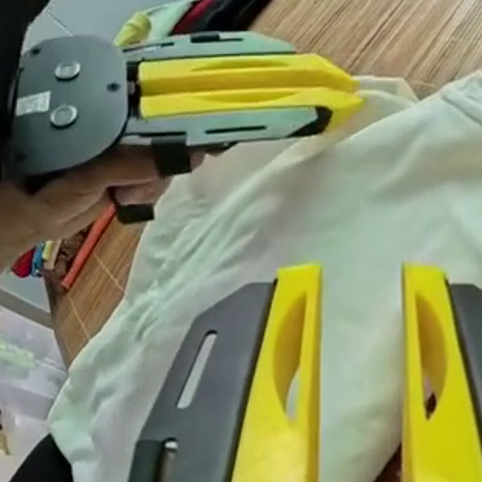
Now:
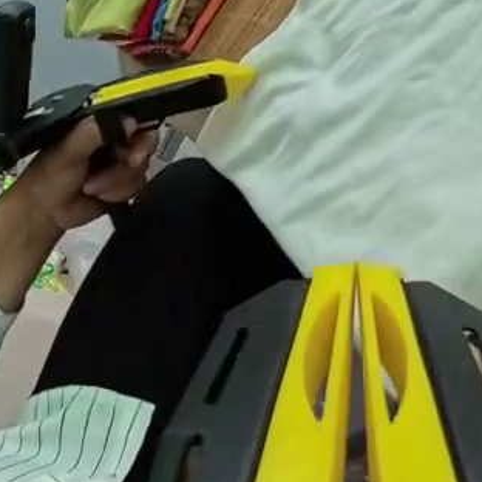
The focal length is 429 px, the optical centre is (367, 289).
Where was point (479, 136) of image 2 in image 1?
out of view
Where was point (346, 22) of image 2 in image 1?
[155, 332]
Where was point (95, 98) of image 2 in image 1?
moved
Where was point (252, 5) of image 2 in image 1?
[113, 258]
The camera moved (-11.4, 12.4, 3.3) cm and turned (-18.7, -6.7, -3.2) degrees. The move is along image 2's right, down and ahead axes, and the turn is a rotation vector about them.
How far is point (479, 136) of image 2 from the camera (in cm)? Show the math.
Match in image 1: out of view, so can't triangulate
Depth ≈ 21.6 cm
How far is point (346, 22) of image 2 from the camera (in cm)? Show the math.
Match in image 1: (155, 332)
Lens distortion: too large to triangulate
Depth ≈ 29.4 cm
